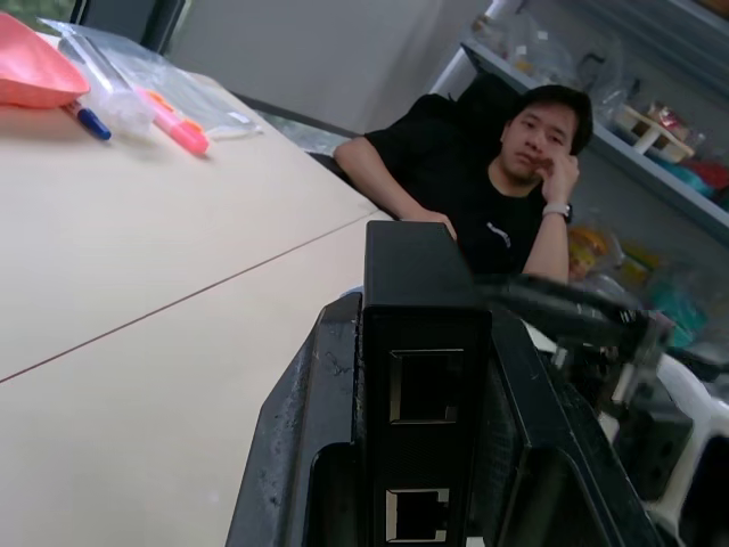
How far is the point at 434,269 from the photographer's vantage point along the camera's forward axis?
8.4 cm

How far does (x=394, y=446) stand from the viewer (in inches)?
2.94

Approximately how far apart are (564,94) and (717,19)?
63.0 centimetres

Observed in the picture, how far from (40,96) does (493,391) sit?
1.423 ft

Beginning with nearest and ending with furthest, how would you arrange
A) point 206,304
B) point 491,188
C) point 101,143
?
point 206,304 < point 101,143 < point 491,188

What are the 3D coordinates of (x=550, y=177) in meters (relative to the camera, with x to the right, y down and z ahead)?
(0.422, -0.223, 1.002)

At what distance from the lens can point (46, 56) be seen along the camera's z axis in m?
0.40

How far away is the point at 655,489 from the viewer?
13.8cm

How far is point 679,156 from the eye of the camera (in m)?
1.43

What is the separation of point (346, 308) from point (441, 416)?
0.081 feet

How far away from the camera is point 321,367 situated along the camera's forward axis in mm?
66

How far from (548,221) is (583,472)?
38.65 inches

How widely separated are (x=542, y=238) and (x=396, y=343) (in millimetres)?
967

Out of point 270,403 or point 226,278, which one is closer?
point 270,403

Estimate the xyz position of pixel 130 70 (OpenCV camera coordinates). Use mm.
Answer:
(-294, -262, 565)

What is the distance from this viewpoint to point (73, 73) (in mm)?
401

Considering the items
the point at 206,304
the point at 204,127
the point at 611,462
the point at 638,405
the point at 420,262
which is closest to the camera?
the point at 611,462

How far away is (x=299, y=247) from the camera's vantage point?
18.21 inches

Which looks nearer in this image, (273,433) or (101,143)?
(273,433)

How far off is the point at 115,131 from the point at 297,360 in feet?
1.45

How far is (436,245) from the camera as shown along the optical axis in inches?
3.72

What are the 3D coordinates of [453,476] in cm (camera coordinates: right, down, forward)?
(1.6, 3.5, 7.7)

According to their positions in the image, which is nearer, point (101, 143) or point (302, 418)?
point (302, 418)
